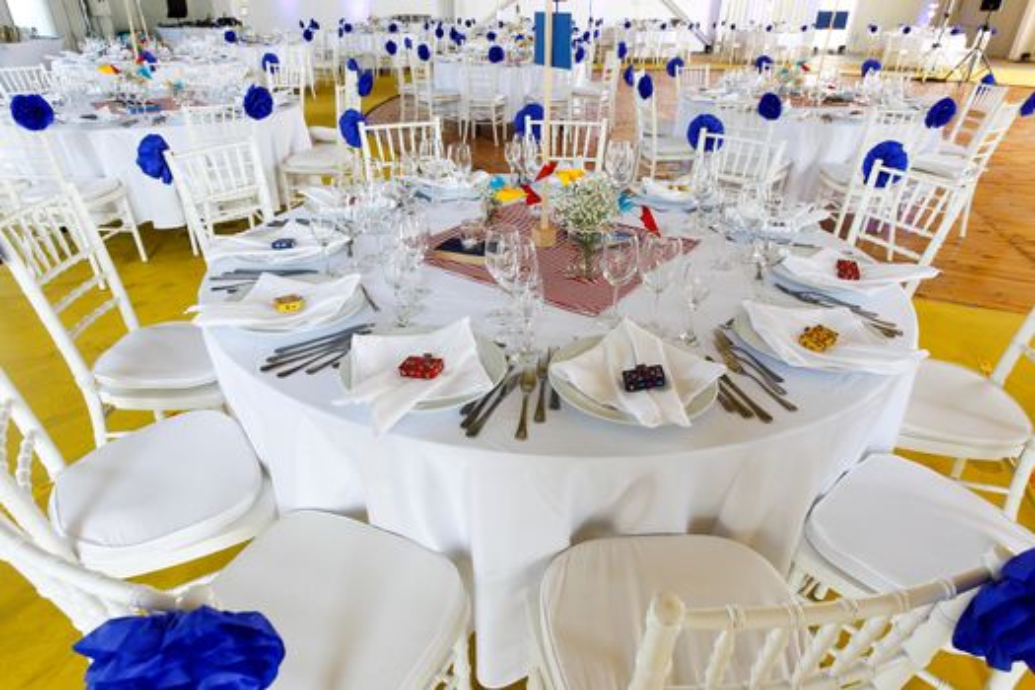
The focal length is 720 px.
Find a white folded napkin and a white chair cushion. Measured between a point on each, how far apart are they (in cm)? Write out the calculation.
White folded napkin: pixel (838, 355), depth ~ 132.1 cm
White chair cushion: pixel (158, 487), depth ~ 146.0 cm
Offset across the image ~ 133.6 cm
Depth offset = 146.0 - 132.1 = 13.9 cm
Total distance = sqrt(offset across the image**2 + depth offset**2) = sqrt(133.6**2 + 13.9**2) = 134.3 cm
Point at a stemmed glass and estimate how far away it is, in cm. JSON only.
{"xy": [657, 269], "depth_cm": 146.3}
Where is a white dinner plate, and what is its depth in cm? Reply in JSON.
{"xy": [604, 409], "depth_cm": 120.5}
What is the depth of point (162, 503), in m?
1.427
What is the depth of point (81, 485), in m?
1.464
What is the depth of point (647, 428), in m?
1.196
